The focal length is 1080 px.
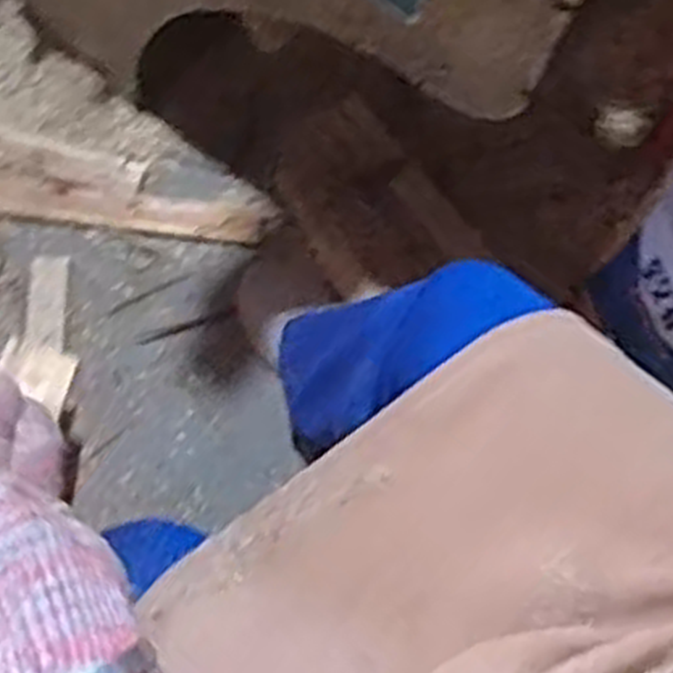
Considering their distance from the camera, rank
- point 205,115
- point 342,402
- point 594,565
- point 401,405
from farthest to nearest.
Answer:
point 205,115 > point 342,402 > point 401,405 > point 594,565

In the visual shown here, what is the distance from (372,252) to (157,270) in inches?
9.30

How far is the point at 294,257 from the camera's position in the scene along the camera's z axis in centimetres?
117.4

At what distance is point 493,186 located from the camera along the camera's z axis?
1208mm

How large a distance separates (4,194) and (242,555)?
65.6 centimetres

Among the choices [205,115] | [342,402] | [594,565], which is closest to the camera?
[594,565]

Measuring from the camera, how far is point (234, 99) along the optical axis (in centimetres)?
120.0

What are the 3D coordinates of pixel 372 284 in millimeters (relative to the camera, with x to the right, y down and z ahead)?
(37, -57, 1184)

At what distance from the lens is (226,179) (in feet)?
3.989

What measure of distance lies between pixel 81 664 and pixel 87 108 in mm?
941

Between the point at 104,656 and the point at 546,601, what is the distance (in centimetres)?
32.3

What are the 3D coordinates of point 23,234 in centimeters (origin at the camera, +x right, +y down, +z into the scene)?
(-34.2, -11.0, 114.7)

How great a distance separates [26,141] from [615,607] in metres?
0.841

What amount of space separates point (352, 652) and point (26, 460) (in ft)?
0.796

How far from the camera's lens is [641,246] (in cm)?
105.9

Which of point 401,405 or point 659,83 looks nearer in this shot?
point 401,405

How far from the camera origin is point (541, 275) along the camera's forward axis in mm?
1212

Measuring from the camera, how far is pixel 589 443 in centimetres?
65.6

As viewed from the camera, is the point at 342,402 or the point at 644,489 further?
the point at 342,402

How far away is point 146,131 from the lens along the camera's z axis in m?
1.212

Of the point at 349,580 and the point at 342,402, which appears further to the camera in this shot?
the point at 342,402

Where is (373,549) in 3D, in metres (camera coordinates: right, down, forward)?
(0.020, 0.122, 0.645)

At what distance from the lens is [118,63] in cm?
115.2
